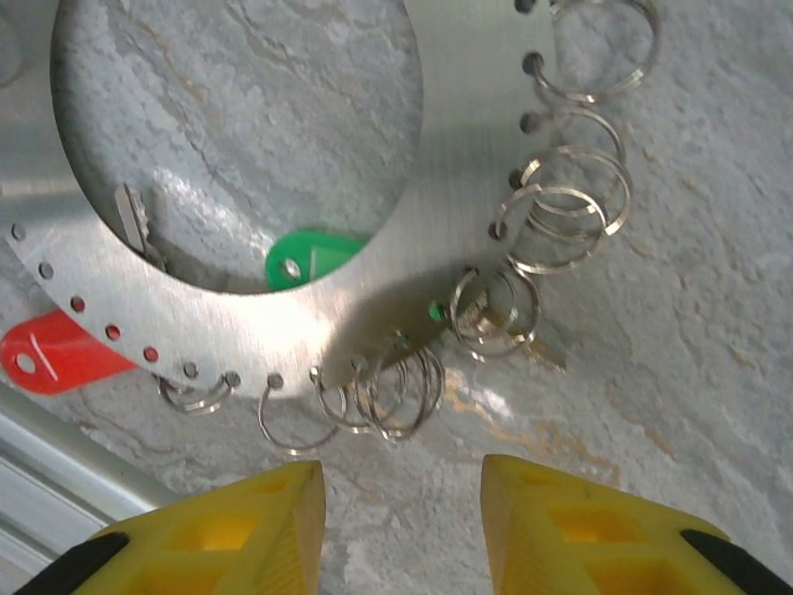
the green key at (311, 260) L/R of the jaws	Left
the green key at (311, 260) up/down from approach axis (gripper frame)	Up by 3.0 cm
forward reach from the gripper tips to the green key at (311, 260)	4.1 cm
